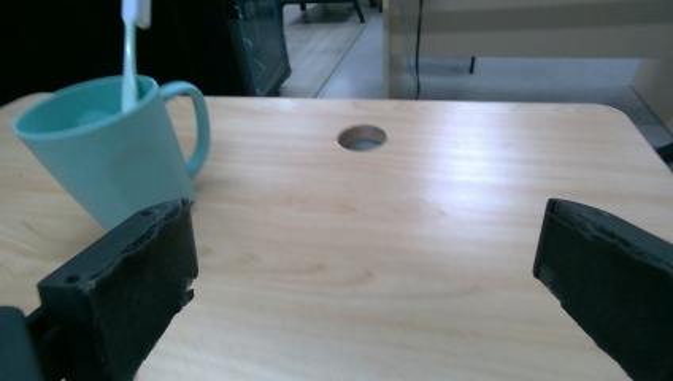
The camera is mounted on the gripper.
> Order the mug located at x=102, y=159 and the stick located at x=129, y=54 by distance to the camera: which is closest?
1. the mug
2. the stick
1.
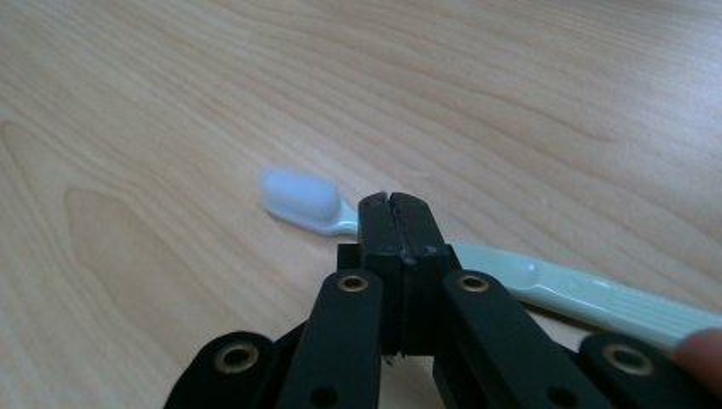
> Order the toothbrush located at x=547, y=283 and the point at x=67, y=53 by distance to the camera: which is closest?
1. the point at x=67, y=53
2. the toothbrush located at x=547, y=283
2.
